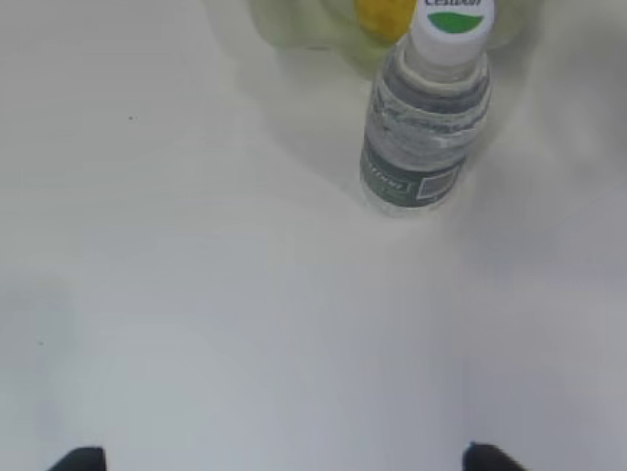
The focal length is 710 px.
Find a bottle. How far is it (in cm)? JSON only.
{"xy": [429, 96], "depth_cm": 32.5}
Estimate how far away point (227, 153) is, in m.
0.477
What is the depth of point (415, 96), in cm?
32.8
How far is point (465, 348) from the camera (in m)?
0.436
